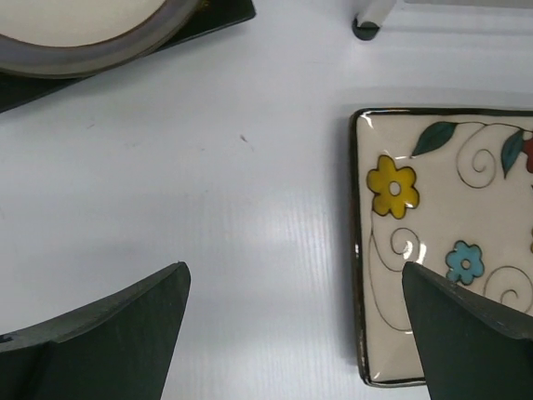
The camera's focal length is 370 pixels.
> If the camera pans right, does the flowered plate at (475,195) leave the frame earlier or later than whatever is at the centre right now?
Later
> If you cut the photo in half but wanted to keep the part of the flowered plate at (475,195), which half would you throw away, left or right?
Left
